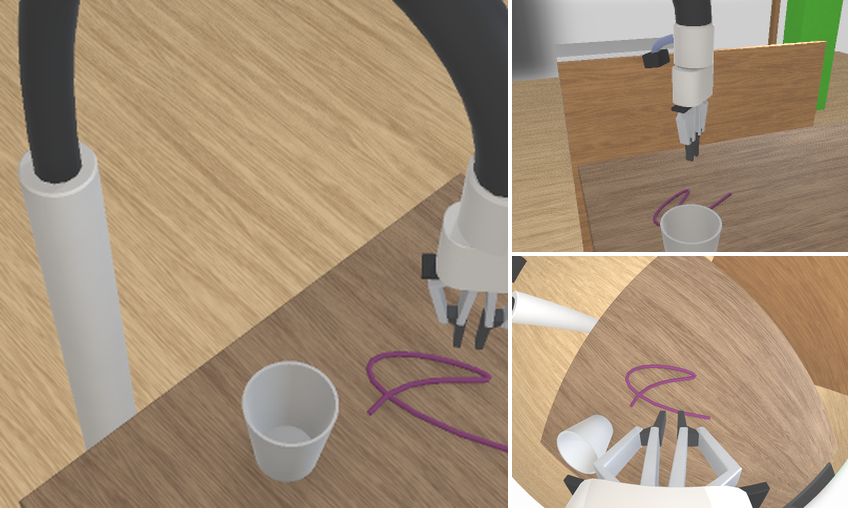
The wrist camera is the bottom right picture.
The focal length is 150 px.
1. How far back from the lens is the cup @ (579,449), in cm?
about 22.8 cm
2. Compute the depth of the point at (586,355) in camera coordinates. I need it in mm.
about 251 mm
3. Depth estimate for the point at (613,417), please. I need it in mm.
about 276 mm
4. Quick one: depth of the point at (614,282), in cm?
about 103.4 cm
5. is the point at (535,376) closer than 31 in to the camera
no
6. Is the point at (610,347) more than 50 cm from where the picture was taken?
no
